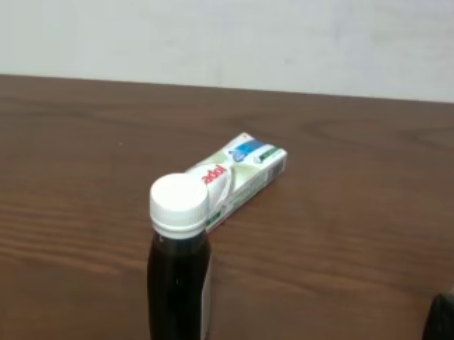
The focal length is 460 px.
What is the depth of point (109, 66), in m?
0.626
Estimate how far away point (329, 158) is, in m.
0.470
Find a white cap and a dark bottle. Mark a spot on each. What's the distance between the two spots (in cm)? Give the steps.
White cap: at (181, 206), depth ≈ 22.6 cm
Dark bottle: at (181, 246), depth ≈ 23.4 cm
Offset across the image ≈ 2.2 cm
Depth offset = 23.4 − 22.6 = 0.8 cm
Distance = √(offset across the image² + depth offset²) = √(2.2² + 0.8²) = 2.3 cm
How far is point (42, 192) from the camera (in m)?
0.413
